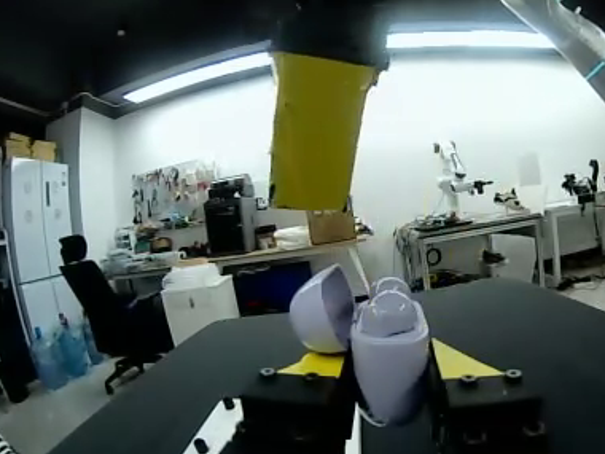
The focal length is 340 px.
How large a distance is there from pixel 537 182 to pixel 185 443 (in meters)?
3.00

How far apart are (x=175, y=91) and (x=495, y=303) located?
3861 mm

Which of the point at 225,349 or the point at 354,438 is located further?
the point at 225,349

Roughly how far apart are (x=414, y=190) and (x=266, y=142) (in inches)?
59.75

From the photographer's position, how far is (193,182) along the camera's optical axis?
3.37 meters

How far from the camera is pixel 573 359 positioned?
9.84 inches

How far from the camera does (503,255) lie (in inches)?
105.45

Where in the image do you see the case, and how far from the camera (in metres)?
(390, 349), 0.086 metres

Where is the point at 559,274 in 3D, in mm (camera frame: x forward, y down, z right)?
(2362, 468, 2275)

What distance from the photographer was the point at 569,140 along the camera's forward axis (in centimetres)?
264.1

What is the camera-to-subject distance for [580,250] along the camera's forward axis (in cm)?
265.8

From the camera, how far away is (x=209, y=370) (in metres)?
0.46

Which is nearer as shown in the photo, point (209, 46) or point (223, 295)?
point (223, 295)

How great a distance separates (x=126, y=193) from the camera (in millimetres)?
3593

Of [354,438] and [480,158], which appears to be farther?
[480,158]

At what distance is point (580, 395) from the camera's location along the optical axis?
19.2cm

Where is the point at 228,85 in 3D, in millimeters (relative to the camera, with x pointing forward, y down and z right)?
(3378, -1491, -876)

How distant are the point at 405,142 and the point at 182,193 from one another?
2.32m
